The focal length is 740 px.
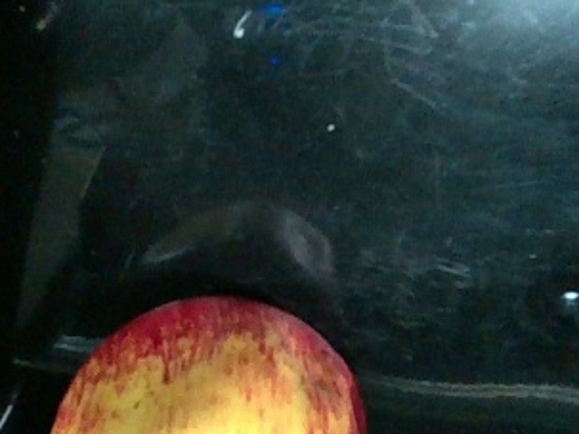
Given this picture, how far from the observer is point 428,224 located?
0.17 metres

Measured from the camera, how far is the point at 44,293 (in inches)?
6.85

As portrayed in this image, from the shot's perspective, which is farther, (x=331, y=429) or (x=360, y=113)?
(x=360, y=113)

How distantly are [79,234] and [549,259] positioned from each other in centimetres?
10.7

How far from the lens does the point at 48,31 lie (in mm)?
155

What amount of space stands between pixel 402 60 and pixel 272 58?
0.03 metres

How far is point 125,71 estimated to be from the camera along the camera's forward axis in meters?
0.16

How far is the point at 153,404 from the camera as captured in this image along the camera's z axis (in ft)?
0.42

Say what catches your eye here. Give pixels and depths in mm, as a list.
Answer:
- box (444,130): 162 mm

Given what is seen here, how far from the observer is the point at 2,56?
15.7 cm

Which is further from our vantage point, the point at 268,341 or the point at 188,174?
the point at 188,174

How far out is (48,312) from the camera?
0.18 meters

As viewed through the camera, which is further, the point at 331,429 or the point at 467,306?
the point at 467,306

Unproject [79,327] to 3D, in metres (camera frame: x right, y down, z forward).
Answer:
(-0.051, 0.027, 0.177)

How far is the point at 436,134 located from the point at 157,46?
2.48 inches

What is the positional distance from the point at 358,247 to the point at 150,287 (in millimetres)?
50

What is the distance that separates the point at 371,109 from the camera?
0.528 ft

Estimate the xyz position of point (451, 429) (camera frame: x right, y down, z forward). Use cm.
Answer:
(4.0, 5.2, 18.3)
